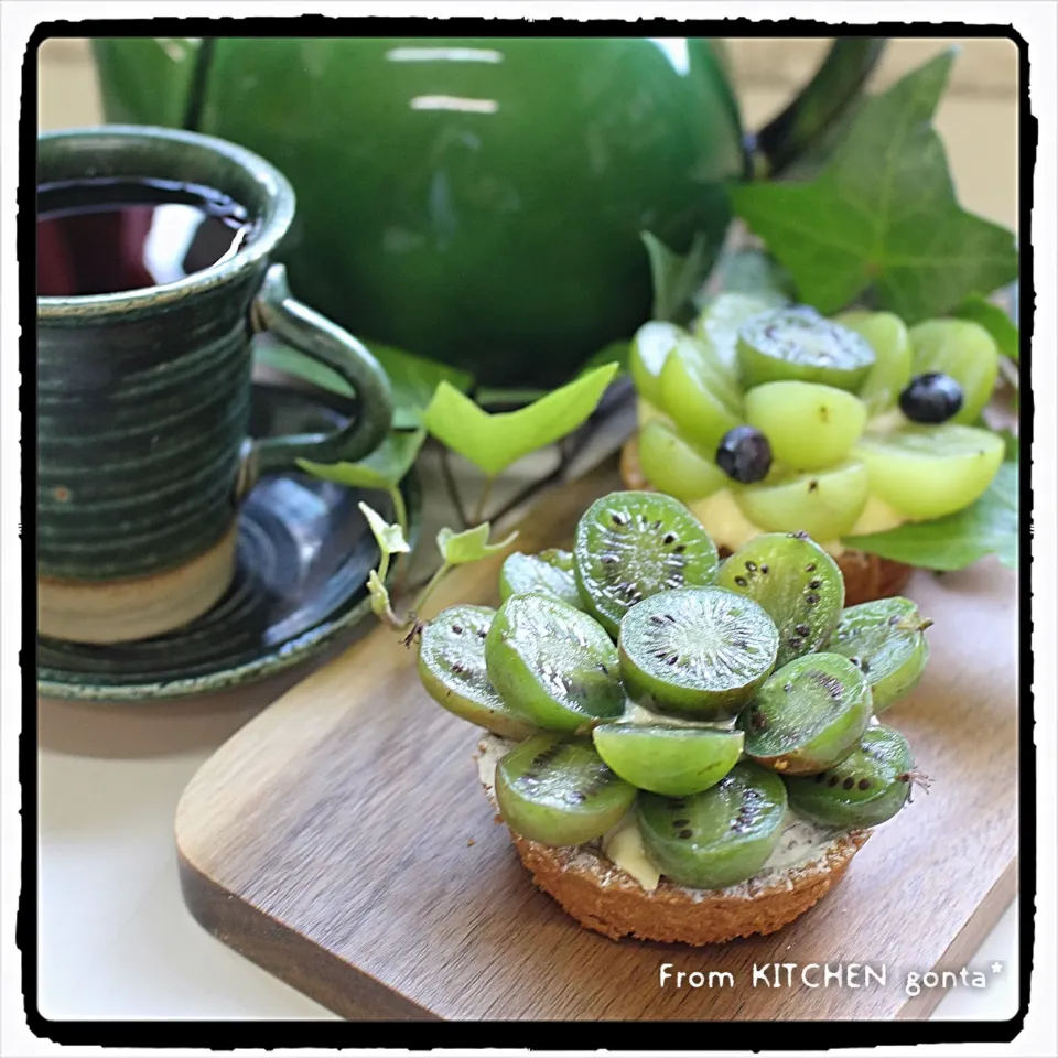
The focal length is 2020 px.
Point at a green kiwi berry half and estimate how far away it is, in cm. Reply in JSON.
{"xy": [715, 828], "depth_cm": 30.8}
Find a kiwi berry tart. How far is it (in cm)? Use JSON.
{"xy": [683, 721], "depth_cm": 31.2}
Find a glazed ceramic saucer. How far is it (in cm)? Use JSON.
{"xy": [262, 593], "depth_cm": 39.7}
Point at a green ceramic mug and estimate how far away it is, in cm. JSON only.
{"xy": [169, 399], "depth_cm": 36.0}
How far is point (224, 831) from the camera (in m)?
0.342
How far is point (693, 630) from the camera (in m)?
0.318
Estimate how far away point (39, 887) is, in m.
0.347
